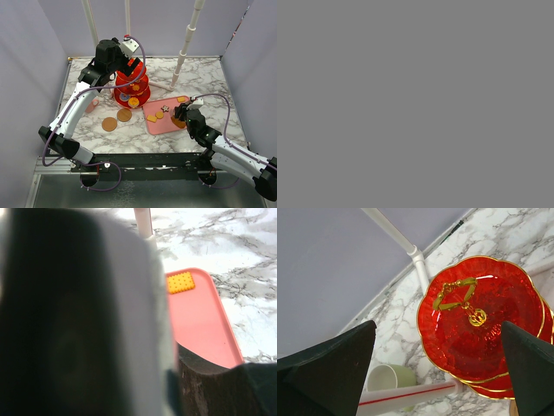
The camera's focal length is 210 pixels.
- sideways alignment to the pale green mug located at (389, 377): 12.8 cm to the left.
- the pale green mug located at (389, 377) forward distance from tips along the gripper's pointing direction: 9.3 cm.
